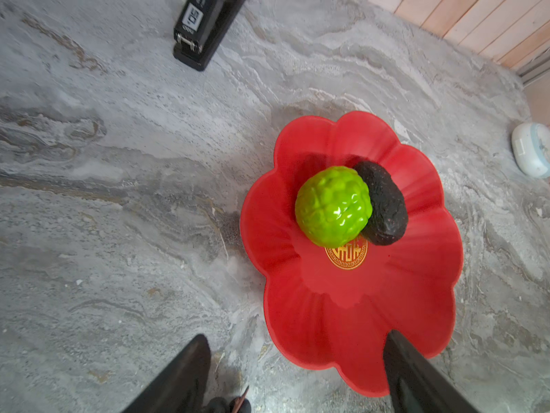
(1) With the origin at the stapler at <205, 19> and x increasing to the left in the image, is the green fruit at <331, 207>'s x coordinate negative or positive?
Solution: negative
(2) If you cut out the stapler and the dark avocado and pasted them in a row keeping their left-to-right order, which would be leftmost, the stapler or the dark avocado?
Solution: the stapler
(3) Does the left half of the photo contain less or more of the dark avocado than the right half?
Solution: less
